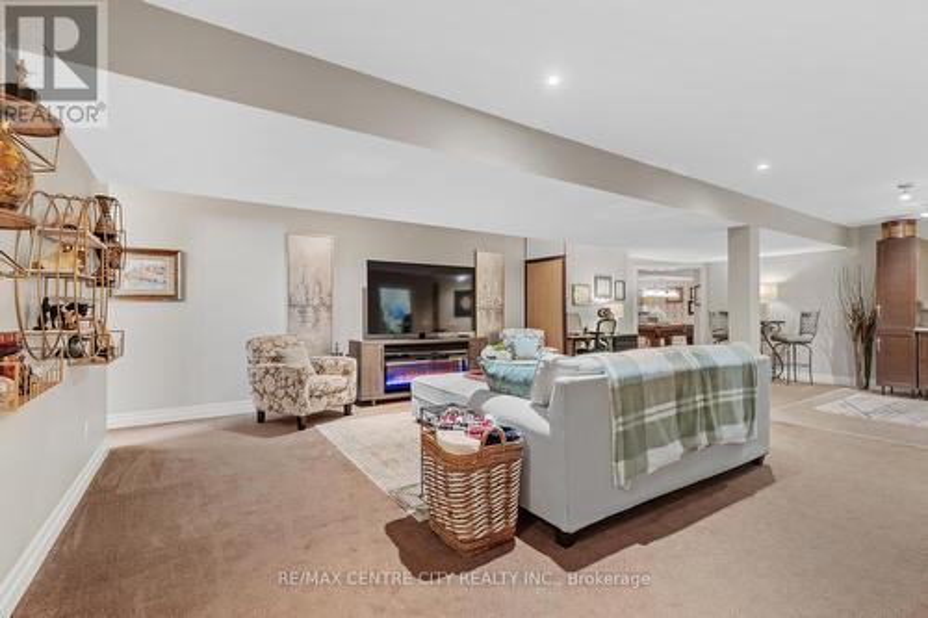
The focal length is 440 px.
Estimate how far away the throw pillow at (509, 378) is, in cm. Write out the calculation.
Endpoints: (482, 369), (537, 369)
Physical size ≈ 34.1 cm
Size in the image = 537 - 482 = 55 px
Distance = focal length · physical size / size in the image = 440 · 34.1 / 55 = 272.8 cm
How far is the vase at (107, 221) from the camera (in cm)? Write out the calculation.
Endpoints: (107, 195), (106, 242)
Physical size ≈ 29.1 cm
Size in the image = √((107 - 106)² + (242 - 195)²) = 47 px
Distance = focal length · physical size / size in the image = 440 · 29.1 / 47 = 272.4 cm
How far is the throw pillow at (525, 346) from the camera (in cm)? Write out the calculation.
Endpoints: (508, 346), (542, 346)
Physical size ≈ 36.4 cm
Size in the image = 542 - 508 = 34 px
Distance = focal length · physical size / size in the image = 440 · 36.4 / 34 = 471.1 cm
